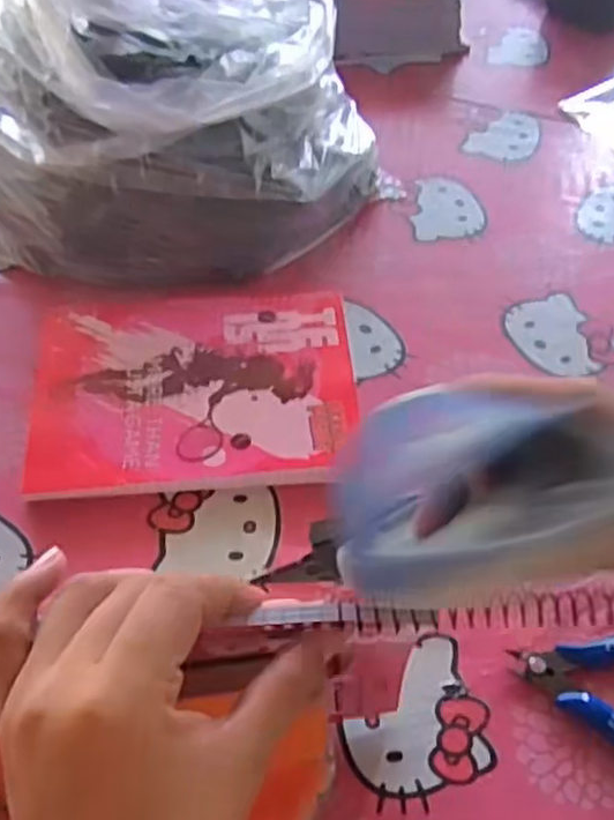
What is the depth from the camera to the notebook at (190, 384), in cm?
50.3
